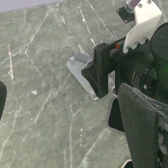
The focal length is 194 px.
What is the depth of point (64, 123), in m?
0.419
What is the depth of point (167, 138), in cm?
7.4
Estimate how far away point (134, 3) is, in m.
0.259
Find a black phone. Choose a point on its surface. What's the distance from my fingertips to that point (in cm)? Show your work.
Where the fingertips would meet: pixel (61, 85), depth ~ 14.9 cm
Black phone: pixel (115, 117), depth ~ 41.9 cm
Forward = object depth - fingertip depth = 41.9 - 14.9 = 27.0 cm
Right of the fingertips ~ 10.6 cm
Down from the fingertips ~ 10.2 cm
Total distance = sqrt(forward**2 + right**2 + down**2) = sqrt(27.0**2 + 10.6**2 + 10.2**2) = 30.7 cm
